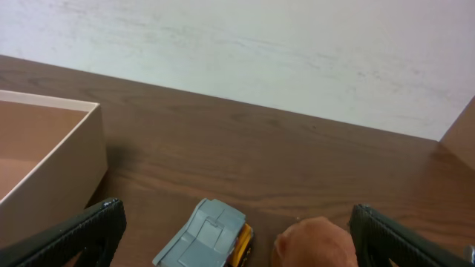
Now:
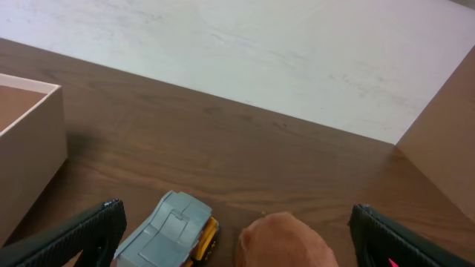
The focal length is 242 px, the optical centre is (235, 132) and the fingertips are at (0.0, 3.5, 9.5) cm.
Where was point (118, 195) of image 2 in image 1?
[154, 204]
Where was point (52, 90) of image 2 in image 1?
[92, 108]
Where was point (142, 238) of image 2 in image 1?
[180, 245]
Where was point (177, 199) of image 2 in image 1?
[211, 207]
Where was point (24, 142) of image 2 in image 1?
[71, 157]
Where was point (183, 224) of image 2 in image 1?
[218, 231]
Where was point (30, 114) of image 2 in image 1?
[75, 132]
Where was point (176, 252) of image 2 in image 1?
[213, 259]
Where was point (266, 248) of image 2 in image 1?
[302, 255]
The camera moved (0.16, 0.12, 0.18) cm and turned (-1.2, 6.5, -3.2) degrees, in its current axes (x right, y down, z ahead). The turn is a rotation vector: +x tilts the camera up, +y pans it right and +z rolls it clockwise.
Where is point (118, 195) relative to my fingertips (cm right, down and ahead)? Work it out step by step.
Same point in image 1: (154, 204)
Lens distortion: small
With the camera's turn undone = (154, 204) rotated by (1.2, -6.5, 3.2) degrees = (119, 196)
Disparity in x = 119 - 118 = 1 px, too small to triangulate
Depth ≈ 28.7 cm
Right of the camera ≈ -14.0 cm
Down from the camera ≈ 7.6 cm
From the fingertips = (right, down, depth) - fingertips = (-14.0, 7.6, 28.7) - (0.0, 3.5, 9.5) = (-14.0, 4.1, 19.2) cm
Between the fingers? no
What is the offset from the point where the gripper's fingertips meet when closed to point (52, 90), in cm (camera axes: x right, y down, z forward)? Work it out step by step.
Same point in image 1: (92, 108)
Lens distortion: small
With the camera's turn undone = (92, 108) rotated by (1.2, -6.5, 3.2) degrees = (54, 91)
Disparity in x = 54 - 52 = 2 px, too small to triangulate
Depth ≈ 25.3 cm
Right of the camera ≈ -19.4 cm
Down from the camera ≈ -4.5 cm
From the fingertips = (right, down, depth) - fingertips = (-19.4, -4.5, 25.3) - (0.0, 3.5, 9.5) = (-19.4, -8.0, 15.8) cm
Between the fingers? no
